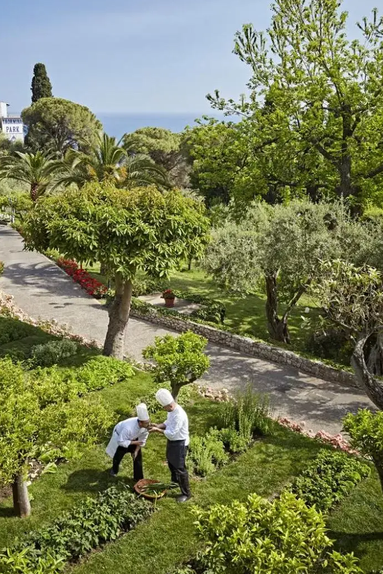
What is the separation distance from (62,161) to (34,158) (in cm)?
198

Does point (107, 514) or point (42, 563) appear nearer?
point (42, 563)

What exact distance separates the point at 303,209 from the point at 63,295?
1060 cm

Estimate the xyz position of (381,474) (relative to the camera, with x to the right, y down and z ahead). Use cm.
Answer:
(280, 276, 785)

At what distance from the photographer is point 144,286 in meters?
19.7

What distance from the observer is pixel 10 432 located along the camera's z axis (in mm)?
6759

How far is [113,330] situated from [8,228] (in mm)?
25150

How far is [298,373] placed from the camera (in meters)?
15.0

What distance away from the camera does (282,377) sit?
574 inches

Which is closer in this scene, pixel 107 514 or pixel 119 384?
pixel 107 514

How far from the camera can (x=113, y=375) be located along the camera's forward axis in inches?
502

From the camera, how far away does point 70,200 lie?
42.4 feet

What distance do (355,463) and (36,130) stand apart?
62244 millimetres

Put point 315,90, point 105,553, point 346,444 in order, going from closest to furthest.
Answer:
point 105,553 → point 346,444 → point 315,90

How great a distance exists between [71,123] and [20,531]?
61165 mm

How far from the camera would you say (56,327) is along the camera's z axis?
16.6 metres

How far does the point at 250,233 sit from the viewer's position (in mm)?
18329

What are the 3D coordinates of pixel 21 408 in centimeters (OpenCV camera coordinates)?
(-230, 164, 695)

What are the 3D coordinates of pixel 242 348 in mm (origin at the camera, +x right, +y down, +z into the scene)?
(1624, 1927, 16494)

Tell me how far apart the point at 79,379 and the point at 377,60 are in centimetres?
1968

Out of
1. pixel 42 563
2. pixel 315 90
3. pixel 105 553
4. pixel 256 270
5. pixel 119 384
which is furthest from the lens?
pixel 315 90

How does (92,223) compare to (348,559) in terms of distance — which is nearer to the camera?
(348,559)

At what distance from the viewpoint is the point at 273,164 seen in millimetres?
25395
